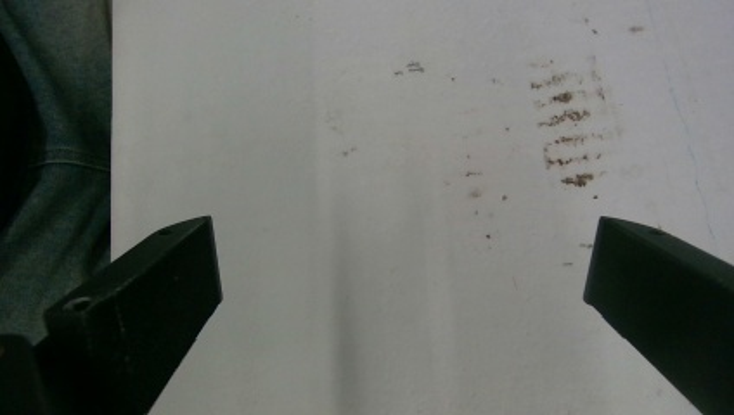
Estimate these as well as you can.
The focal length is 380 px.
Prompt: What's the camera's distance to the spot at pixel [213, 322] (inches)?
Response: Close to 7.1 in.

Prompt: How far is the spot at pixel [457, 108] from where the picture was taken (inches)?
Response: Looks like 7.8 in.

Prompt: How far does the spot at pixel [682, 28] lie from the point of view of this shot (inches)?
Response: About 8.2 in from the camera.

Prompt: Distance between the spot at pixel [213, 322] and the spot at pixel [300, 338] please
Give it in inches.
Response: Around 1.7 in, point to point.

Prompt: Is the spot at pixel [300, 338] nearer to the point the photo was taken from than the spot at pixel [47, 213]? (yes/no)
Response: yes

